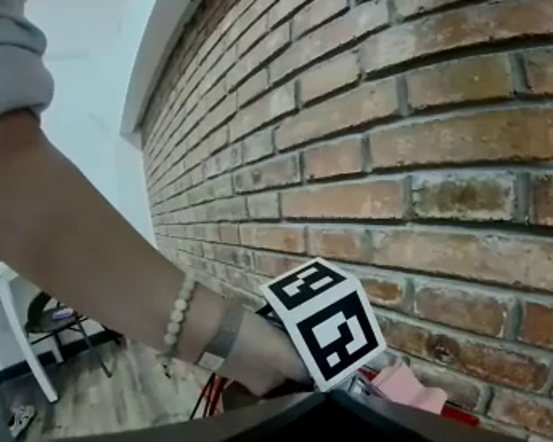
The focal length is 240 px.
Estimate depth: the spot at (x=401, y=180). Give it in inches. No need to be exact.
10 in.
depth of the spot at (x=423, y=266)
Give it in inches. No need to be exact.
9 in.
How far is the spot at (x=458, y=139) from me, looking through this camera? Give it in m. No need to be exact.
0.20 m.
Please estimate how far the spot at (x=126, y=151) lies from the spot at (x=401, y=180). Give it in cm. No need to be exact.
196 cm.
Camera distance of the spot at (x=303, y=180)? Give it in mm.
396 mm.
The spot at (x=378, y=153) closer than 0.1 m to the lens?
No.
